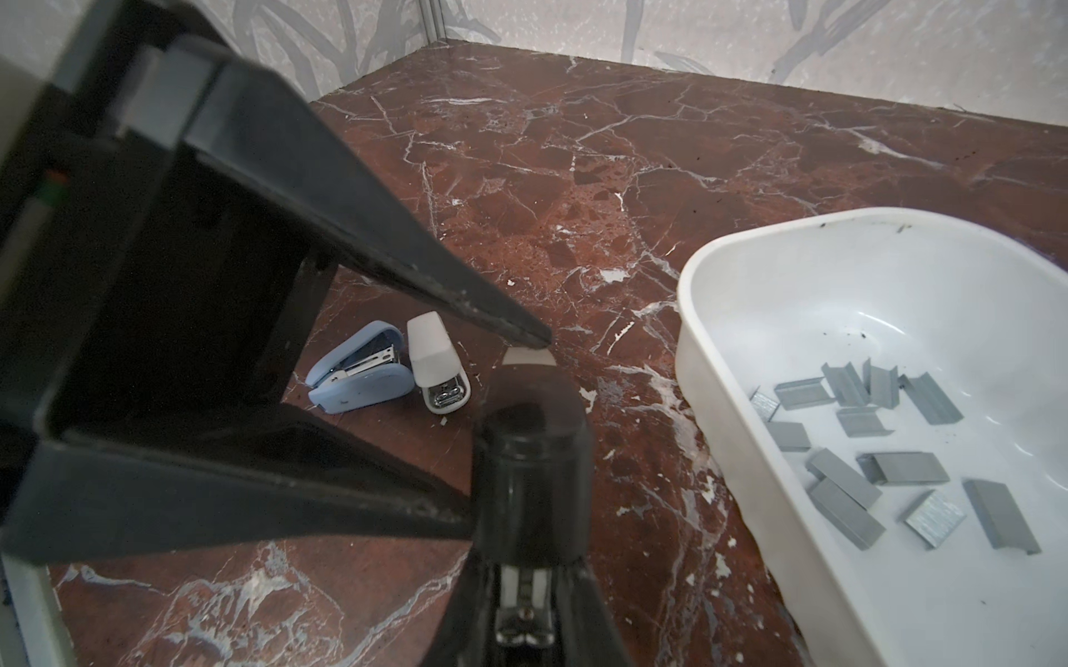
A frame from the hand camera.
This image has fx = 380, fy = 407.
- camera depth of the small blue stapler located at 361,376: 22.2cm
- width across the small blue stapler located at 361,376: 5.8cm
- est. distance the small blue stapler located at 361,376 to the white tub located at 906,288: 31.4cm
